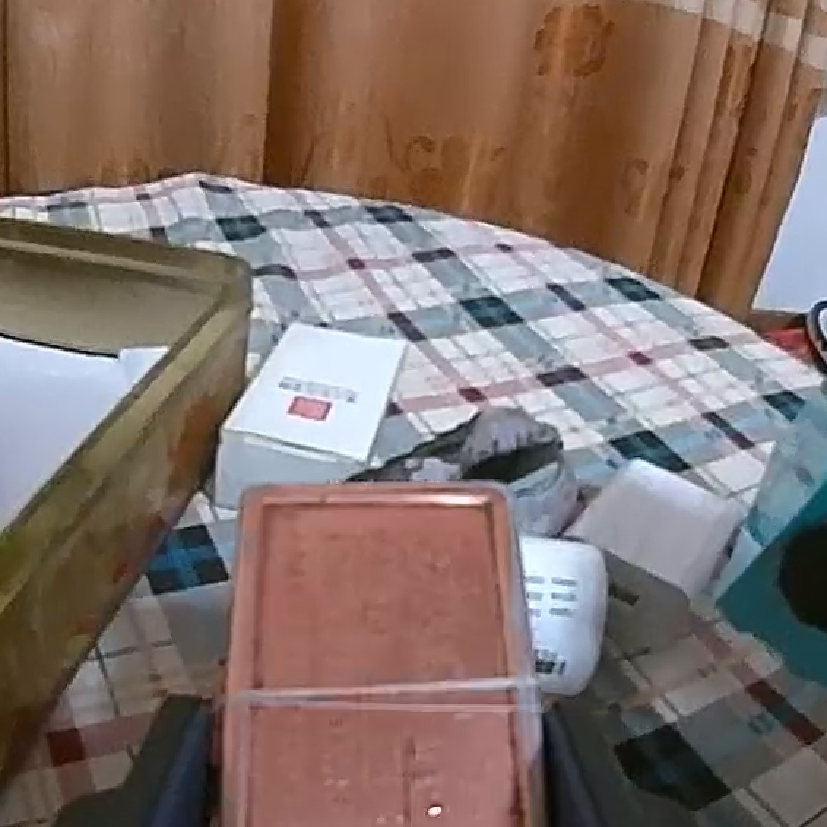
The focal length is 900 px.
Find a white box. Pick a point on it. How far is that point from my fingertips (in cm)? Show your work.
Where the fingertips would meet: pixel (373, 732), depth ~ 13.1 cm
White box: pixel (307, 417), depth ~ 24.7 cm
Forward = object depth - fingertip depth = 24.7 - 13.1 = 11.6 cm
Right of the fingertips ~ -1.8 cm
Down from the fingertips ~ -5.7 cm
Distance = sqrt(forward**2 + right**2 + down**2) = sqrt(11.6**2 + (-1.8)**2 + (-5.7)**2) = 13.0 cm
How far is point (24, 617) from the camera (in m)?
0.159
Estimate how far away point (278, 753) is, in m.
0.113
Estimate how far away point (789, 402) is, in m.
0.332
